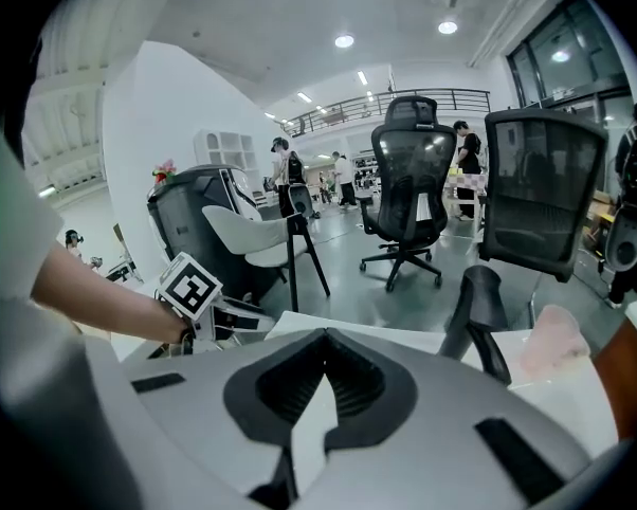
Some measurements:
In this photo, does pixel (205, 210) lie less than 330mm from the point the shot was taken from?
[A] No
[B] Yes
[A] No
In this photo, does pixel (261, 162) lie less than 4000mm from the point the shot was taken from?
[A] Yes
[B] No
[A] Yes
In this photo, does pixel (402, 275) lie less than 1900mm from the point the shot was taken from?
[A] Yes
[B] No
[A] Yes
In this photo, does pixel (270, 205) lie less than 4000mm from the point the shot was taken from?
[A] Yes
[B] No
[A] Yes
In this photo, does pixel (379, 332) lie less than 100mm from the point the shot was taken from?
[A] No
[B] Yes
[A] No
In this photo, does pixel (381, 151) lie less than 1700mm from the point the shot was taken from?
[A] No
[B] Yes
[B] Yes
